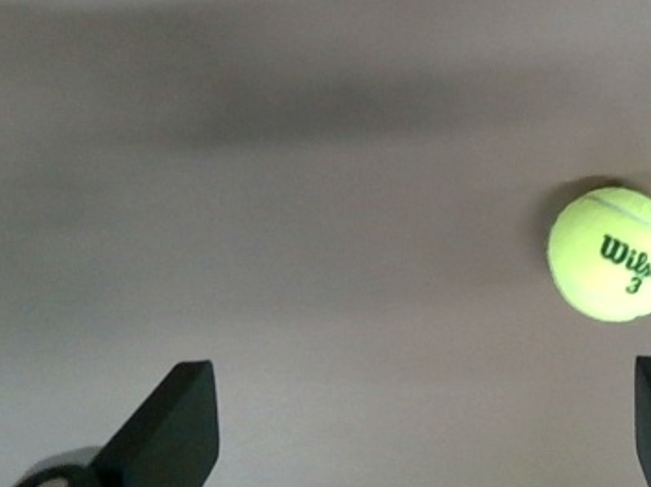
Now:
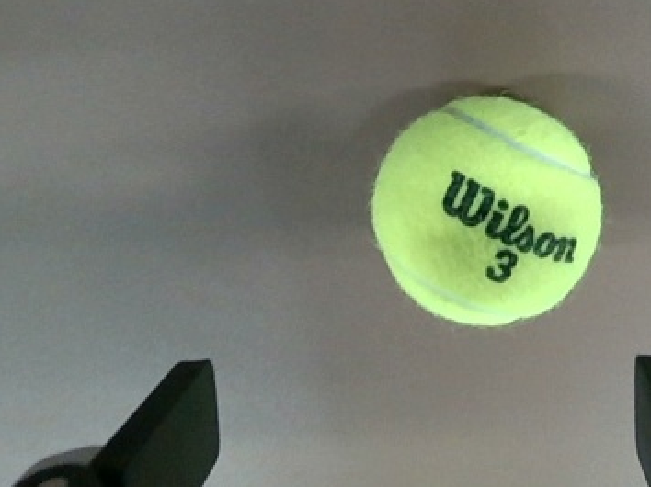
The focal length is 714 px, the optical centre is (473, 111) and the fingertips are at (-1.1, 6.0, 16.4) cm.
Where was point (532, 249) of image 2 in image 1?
[649, 275]
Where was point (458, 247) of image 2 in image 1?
[608, 276]
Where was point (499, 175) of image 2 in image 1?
[630, 235]
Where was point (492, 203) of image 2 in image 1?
[628, 251]
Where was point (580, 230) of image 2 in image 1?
out of view
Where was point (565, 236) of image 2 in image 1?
out of view
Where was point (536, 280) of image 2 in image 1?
[650, 293]
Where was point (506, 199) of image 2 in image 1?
[635, 248]
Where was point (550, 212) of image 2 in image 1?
out of view
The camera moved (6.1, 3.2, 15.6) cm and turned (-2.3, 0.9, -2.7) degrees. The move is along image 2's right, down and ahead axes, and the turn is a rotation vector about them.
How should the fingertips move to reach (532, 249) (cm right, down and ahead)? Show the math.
Match in image 1: (649, 275)
Lens distortion: small
With the camera's turn undone = (649, 275) rotated by (2.3, -0.9, 2.7) degrees = (629, 252)
Shift in x = 629 - 532 = 97 px
Pixels from centre = 629 - 473 = 156 px
Depth = (focal length · move right - pixels from centre · move ahead) / shift = (714 · 6.1 - 156 · 15.6) / 97 = (4355.4 - 2433.6) / 97 = 1921.8 / 97 = 19.8 cm
Right of the camera = (x - centre x) · depth / focal length = (532 - 473) · 19.8 / 714 = 1.6 cm
Down from the camera = (y - centre y) · depth / focal length = (249 - 111) · 19.8 / 714 = 3.8 cm
From the fingertips = (right, down, depth) - fingertips = (1.6, 3.8, 19.8) - (-1.1, 6.0, 16.4) = (2.7, -2.2, 3.4) cm
Between the fingers? no
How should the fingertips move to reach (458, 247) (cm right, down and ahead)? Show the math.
Match in image 1: (608, 276)
Lens distortion: small
With the camera's turn undone = (608, 276) rotated by (2.3, -0.9, 2.7) degrees = (588, 251)
Shift in x = 588 - 458 = 130 px
Pixels from centre = 588 - 473 = 115 px
Depth = (focal length · move right - pixels from centre · move ahead) / shift = (714 · 6.1 - 115 · 15.6) / 130 = (4355.4 - 1794) / 130 = 2561.4 / 130 = 19.7 cm
Right of the camera = (x - centre x) · depth / focal length = (458 - 473) · 19.7 / 714 = -0.4 cm
Down from the camera = (y - centre y) · depth / focal length = (247 - 111) · 19.7 / 714 = 3.8 cm
From the fingertips = (right, down, depth) - fingertips = (-0.4, 3.8, 19.7) - (-1.1, 6.0, 16.4) = (0.7, -2.2, 3.3) cm
Between the fingers? no
